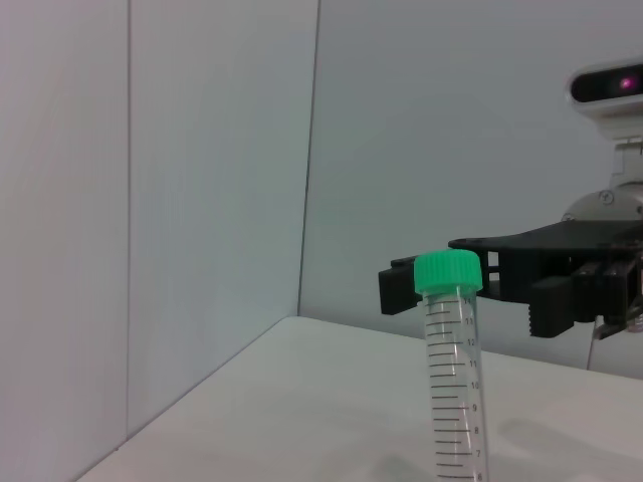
Tell me the distance from the camera to the point at (369, 278). (Unit: meters) Answer in JSON.

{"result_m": 0.856}

Tell me the distance from the camera to the point at (464, 42). (Unit: meters) Answer in JSON.

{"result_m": 0.766}

Tell me the distance from the camera to the point at (525, 347). (Unit: meters) Answer in JSON.

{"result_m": 0.811}

